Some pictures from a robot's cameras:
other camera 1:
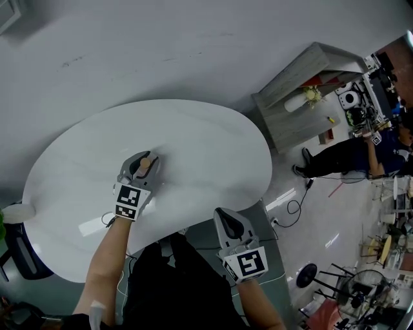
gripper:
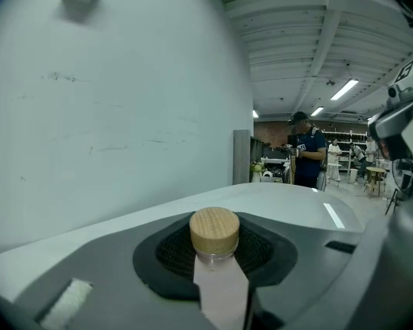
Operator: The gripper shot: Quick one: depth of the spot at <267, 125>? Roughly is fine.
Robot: 443 centimetres
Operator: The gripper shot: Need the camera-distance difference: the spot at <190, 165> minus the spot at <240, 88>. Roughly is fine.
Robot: -53 centimetres
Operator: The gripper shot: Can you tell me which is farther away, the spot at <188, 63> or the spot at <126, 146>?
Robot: The spot at <188, 63>
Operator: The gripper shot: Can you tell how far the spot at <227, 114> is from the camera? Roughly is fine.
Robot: 76 centimetres
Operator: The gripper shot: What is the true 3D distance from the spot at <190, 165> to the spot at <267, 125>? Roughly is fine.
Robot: 507 centimetres
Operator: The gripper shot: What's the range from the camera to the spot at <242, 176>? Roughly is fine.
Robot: 88 centimetres
